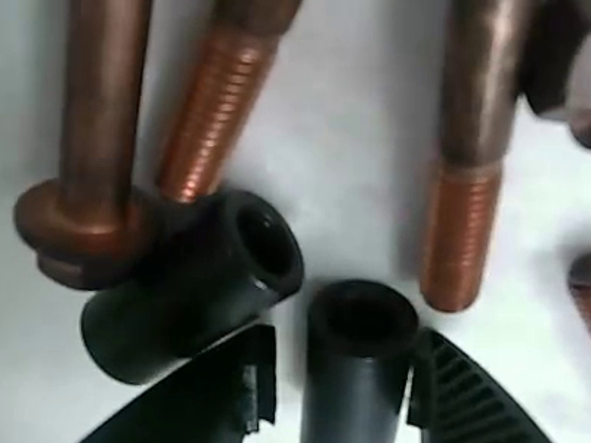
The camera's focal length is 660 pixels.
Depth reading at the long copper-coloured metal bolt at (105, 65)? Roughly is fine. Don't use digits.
eight centimetres
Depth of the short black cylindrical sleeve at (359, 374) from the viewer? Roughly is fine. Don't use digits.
eleven centimetres
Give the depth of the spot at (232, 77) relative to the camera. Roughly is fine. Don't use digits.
eight centimetres
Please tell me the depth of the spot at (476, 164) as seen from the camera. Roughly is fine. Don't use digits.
nine centimetres
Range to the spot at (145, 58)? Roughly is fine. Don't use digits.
nine centimetres
